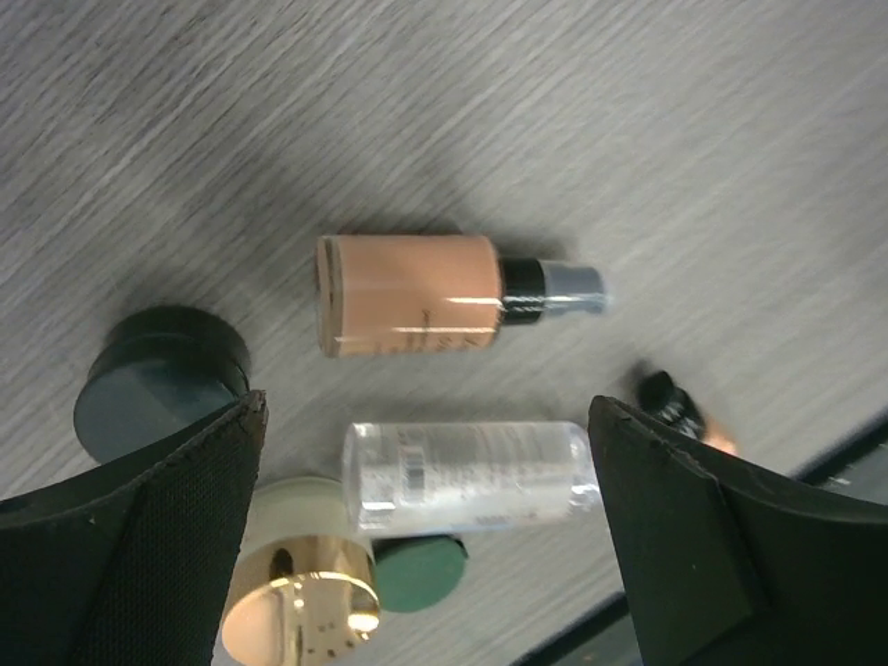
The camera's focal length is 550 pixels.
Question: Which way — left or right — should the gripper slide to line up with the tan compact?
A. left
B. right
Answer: A

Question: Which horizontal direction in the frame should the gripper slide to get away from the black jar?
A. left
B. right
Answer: B

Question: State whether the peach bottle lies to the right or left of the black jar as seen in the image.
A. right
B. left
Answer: A

